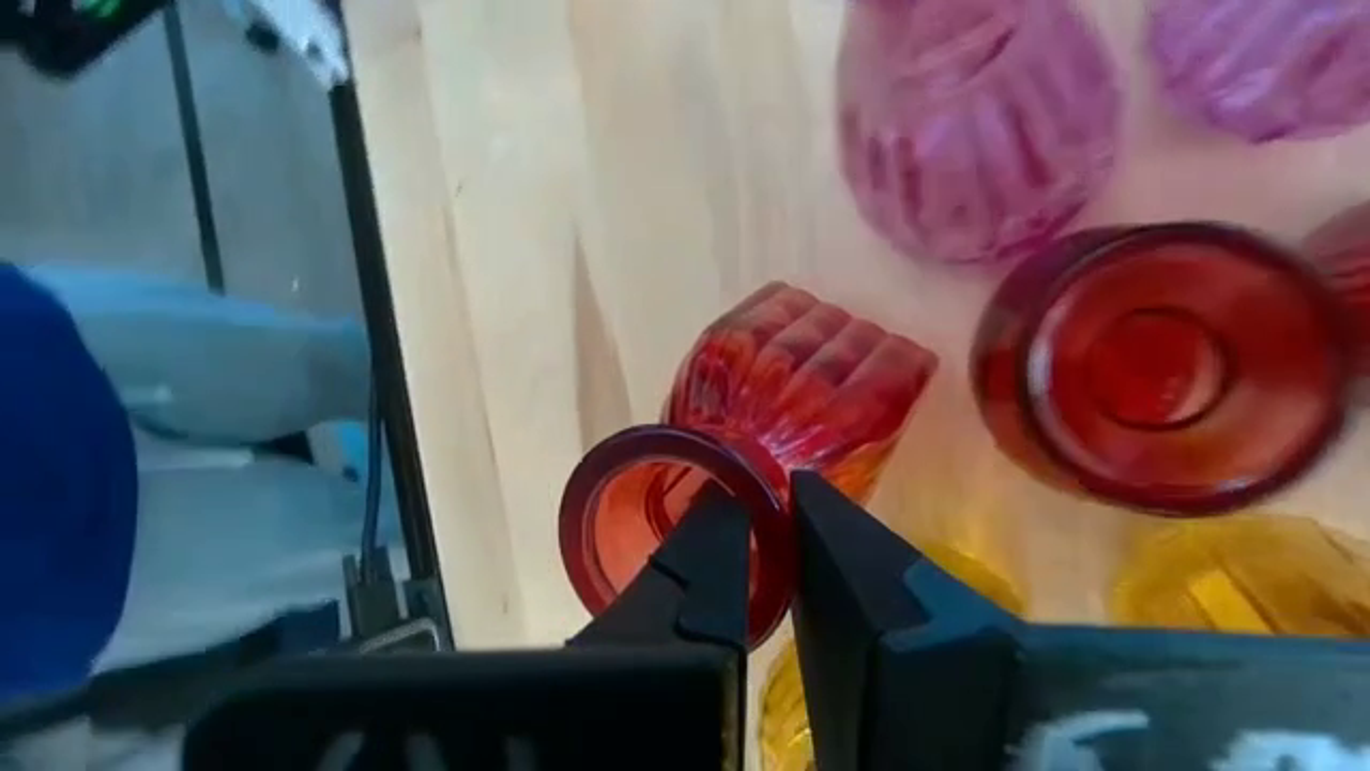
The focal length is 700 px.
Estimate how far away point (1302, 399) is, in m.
0.10
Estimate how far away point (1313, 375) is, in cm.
9.4
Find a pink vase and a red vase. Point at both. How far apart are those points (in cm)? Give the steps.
Pink vase: pixel (1264, 61), depth ≈ 13.8 cm
Red vase: pixel (1159, 356), depth ≈ 10.6 cm
Gap in the image plane ≈ 7.5 cm
Depth gap = 13.8 − 10.6 = 3.2 cm
Straight-line distance = √(gap in the image plane² + depth gap²) = √(7.5² + 3.2²) = 8.2 cm
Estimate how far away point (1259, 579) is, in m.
0.16
